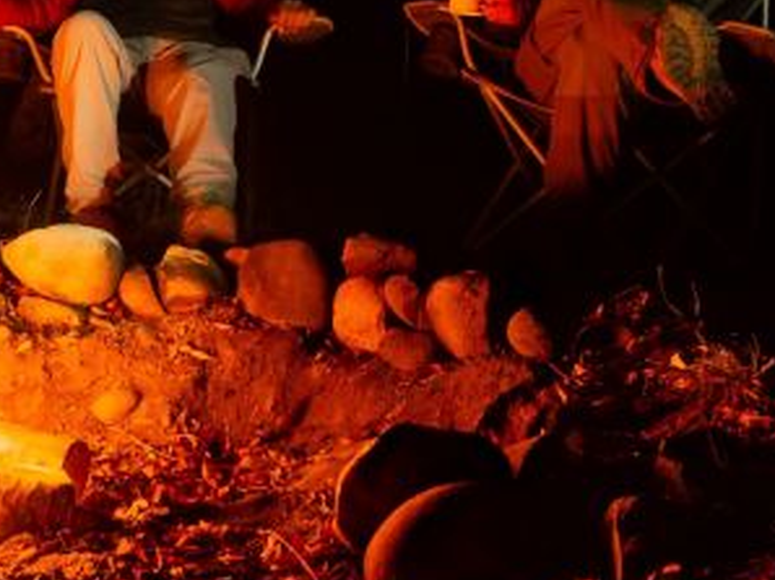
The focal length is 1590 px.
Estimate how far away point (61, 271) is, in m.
4.410
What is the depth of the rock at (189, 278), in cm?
435.9
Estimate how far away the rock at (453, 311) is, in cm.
398.4
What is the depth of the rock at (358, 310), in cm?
416.0
